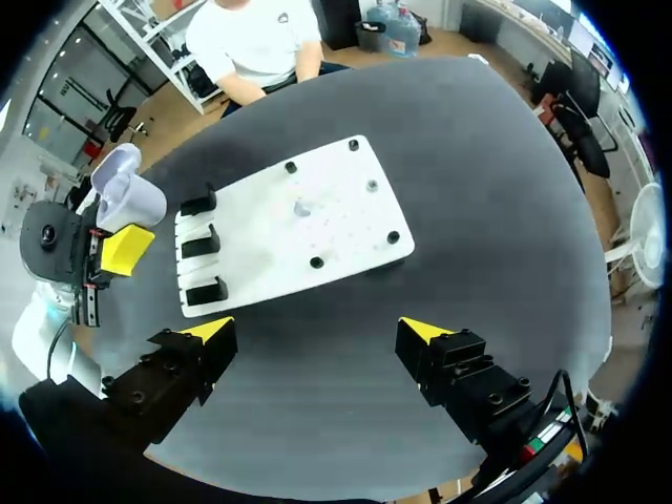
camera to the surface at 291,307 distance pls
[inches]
9.0
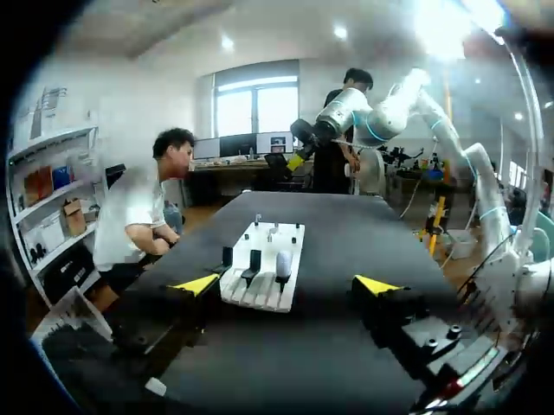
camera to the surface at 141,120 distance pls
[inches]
63.4
